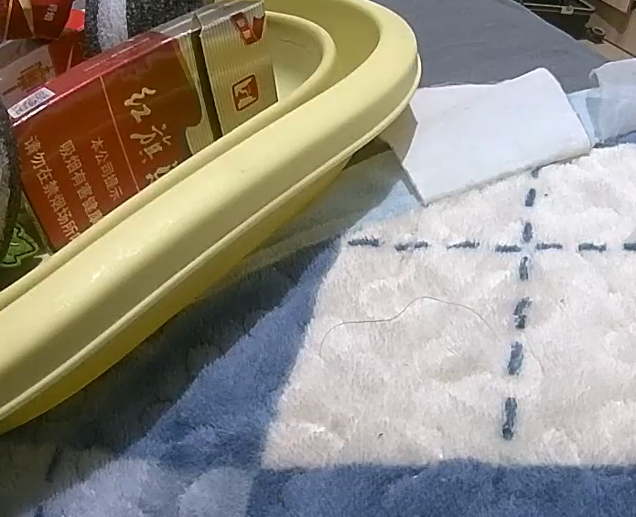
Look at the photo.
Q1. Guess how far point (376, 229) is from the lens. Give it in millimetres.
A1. 165 millimetres

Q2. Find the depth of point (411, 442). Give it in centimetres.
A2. 11.3 centimetres

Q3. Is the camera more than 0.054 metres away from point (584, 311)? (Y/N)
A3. Y

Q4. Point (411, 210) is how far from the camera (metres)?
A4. 0.167 metres

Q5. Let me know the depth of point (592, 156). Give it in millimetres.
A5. 173 millimetres

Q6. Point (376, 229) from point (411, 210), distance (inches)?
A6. 0.5 inches

